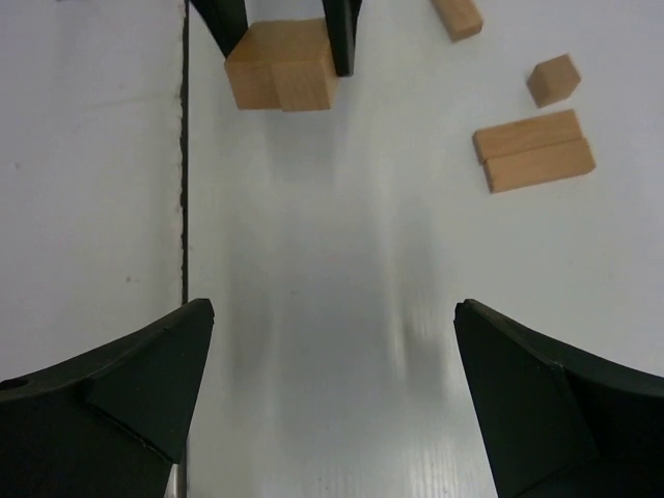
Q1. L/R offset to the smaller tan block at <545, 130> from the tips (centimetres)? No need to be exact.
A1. 16cm right.

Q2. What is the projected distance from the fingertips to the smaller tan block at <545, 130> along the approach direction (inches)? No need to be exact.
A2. Roughly 7in.

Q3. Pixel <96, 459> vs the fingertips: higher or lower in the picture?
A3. Lower.

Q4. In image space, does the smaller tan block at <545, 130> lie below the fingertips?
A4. No.

